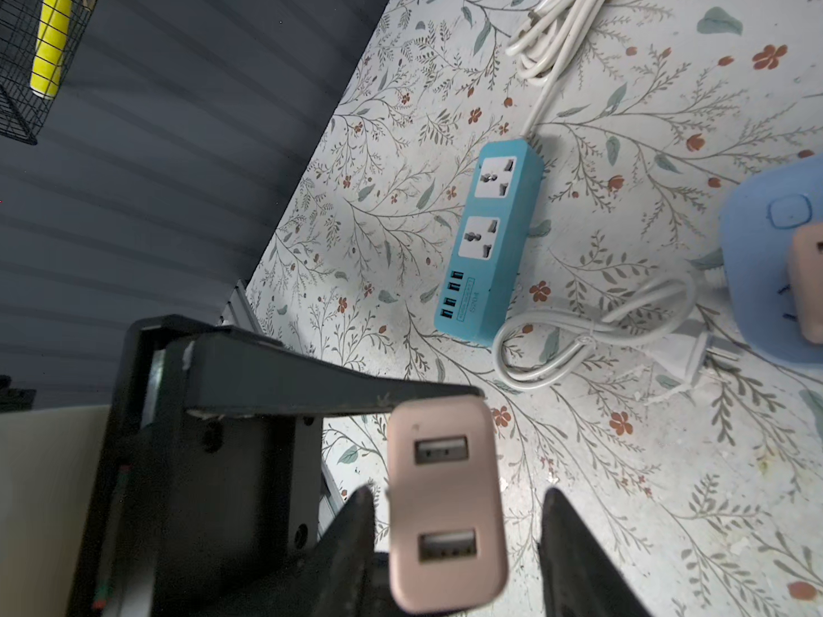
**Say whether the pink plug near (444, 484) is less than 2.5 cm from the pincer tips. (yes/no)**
yes

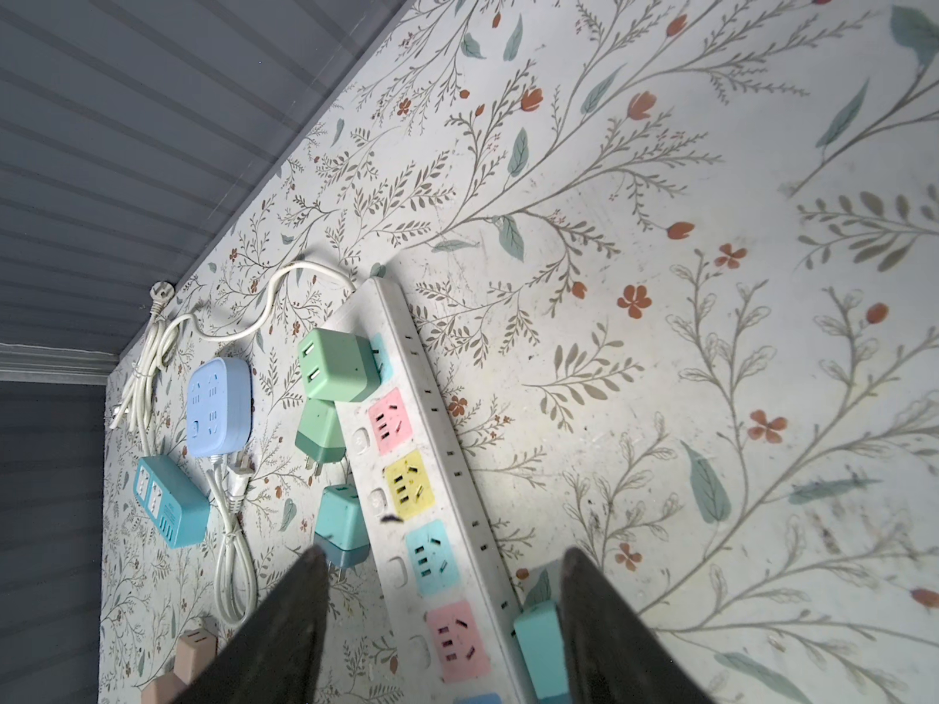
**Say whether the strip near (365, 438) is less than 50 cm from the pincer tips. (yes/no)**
yes

